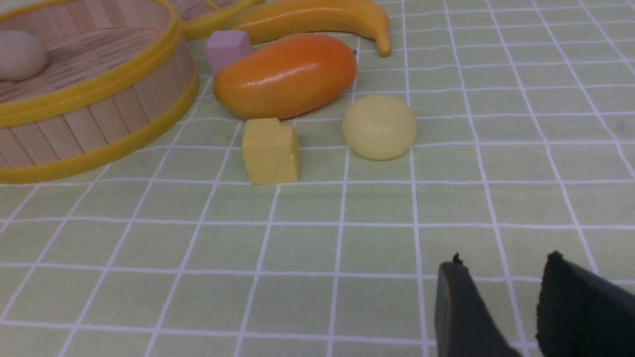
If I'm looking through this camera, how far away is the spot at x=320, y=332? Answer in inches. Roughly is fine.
9 inches
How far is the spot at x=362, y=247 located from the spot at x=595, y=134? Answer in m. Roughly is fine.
0.20 metres
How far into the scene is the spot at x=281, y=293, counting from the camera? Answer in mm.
262 millimetres
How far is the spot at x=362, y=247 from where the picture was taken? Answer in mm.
280 millimetres
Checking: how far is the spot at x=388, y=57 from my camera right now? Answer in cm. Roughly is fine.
45 centimetres
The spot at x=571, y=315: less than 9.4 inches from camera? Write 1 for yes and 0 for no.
1
